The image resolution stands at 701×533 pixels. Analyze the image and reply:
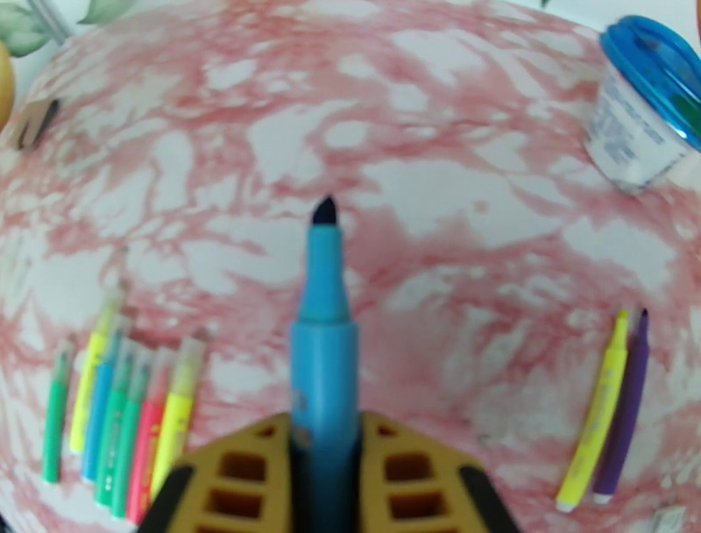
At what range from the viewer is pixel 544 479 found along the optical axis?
145mm

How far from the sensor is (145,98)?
303mm

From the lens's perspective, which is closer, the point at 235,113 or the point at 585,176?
the point at 585,176

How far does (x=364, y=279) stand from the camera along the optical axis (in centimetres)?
20.5

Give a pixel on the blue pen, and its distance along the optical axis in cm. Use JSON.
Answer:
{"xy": [324, 308], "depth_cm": 7.4}

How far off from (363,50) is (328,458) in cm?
29.8

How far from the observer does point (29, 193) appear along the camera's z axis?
298 mm

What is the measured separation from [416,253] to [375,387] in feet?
0.255

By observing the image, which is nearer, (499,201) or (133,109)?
(499,201)

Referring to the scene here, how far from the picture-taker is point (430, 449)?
0.067 meters

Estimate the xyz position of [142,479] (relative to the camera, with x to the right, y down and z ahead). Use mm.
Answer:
(-117, 140, 167)

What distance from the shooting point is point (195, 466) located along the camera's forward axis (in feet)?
0.200

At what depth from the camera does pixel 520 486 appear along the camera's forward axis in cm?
14.7

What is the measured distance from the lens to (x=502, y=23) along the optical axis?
0.883 feet

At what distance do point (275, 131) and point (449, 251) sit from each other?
0.147 metres

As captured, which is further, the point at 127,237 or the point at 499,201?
the point at 127,237

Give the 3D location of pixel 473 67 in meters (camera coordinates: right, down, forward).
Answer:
(0.115, -0.150, 0.251)
